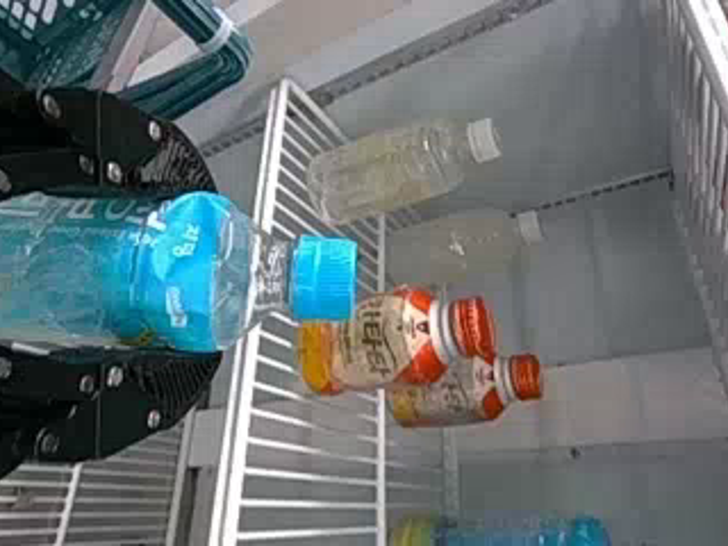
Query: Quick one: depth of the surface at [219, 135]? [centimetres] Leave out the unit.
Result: 49.5
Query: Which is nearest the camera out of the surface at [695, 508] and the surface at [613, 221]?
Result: surface at [695, 508]
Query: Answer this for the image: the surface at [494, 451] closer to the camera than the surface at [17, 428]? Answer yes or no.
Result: no
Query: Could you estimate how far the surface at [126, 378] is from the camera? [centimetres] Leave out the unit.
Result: 14.0
